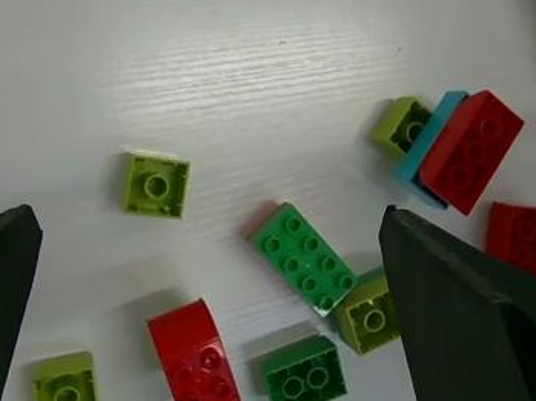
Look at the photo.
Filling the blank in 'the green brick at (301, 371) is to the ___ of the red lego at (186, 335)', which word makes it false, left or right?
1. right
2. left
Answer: 2
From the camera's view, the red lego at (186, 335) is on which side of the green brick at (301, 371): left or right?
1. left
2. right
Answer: 1
